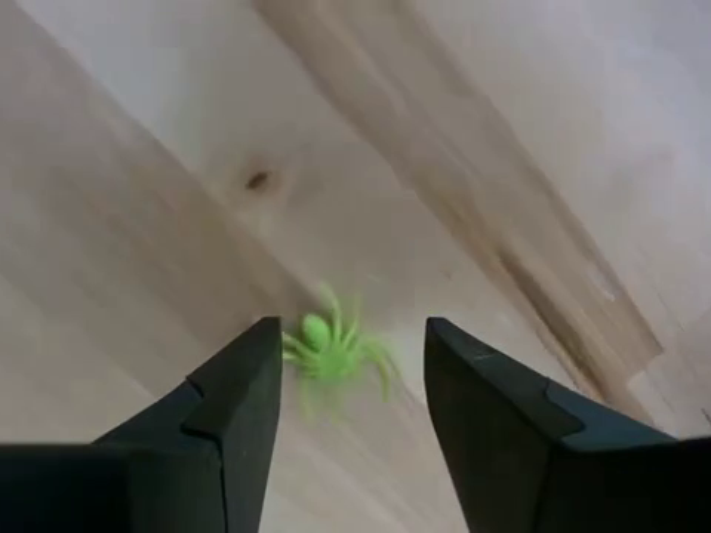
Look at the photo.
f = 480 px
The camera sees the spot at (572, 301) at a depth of 12.9 cm.
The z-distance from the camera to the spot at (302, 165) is 10.5 cm.
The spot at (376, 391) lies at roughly 12.5 cm from the camera.
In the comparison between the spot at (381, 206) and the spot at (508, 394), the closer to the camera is the spot at (508, 394).
